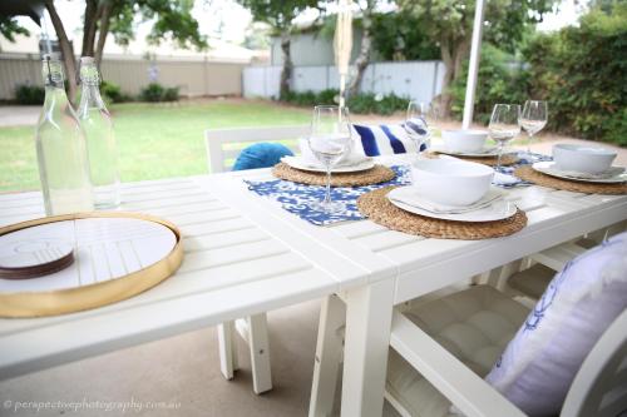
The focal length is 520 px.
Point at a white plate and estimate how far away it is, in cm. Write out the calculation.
Location: (474, 216)
Edges: (388, 198), (513, 214)
Size in the image = √((513 - 388)² + (214 - 198)²) = 126 px
Real size ≈ 26.4 cm
Distance from the camera = focal length · real size / size in the image = 520 · 26.4 / 126 = 109.0 cm
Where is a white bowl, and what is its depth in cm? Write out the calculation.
Location: (450, 180)
Edges: (411, 177), (489, 184)
Size in the image = √((489 - 411)² + (184 - 177)²) = 78 px
Real size ≈ 16.0 cm
Distance from the camera = focal length · real size / size in the image = 520 · 16.0 / 78 = 106.7 cm
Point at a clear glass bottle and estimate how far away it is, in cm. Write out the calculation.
Location: (62, 149)
Edges: (49, 55), (69, 212)
Size in the image = √((69 - 49)² + (212 - 55)²) = 158 px
Real size ≈ 30.4 cm
Distance from the camera = focal length · real size / size in the image = 520 · 30.4 / 158 = 100.1 cm
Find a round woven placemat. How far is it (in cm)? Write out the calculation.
Location: (433, 226)
Edges: (358, 207), (523, 227)
Size in the image = √((523 - 358)² + (227 - 207)²) = 166 px
Real size ≈ 33.5 cm
Distance from the camera = focal length · real size / size in the image = 520 · 33.5 / 166 = 104.9 cm
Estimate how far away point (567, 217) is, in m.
1.169
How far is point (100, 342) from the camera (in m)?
0.673
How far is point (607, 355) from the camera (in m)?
0.731
